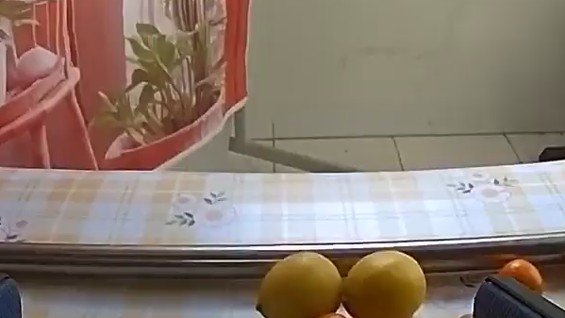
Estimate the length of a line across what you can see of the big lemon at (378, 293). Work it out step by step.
True size ≈ 6.1 cm
Opposite edges: (349, 311), (421, 268)
Size in the image = √((421 - 349)² + (311 - 268)²) = 84 px
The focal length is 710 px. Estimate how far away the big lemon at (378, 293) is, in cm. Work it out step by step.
Distance from the camera = focal length × true size / size in the image = 710 × 6.1 / 84 = 51.6 cm
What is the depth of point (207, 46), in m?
1.359
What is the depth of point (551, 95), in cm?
170.2
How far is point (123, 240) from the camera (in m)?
0.618
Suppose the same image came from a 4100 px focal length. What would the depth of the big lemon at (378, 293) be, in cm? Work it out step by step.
Distance from the camera = focal length × true size / size in the image = 4100 × 6.1 / 84 = 297.7 cm
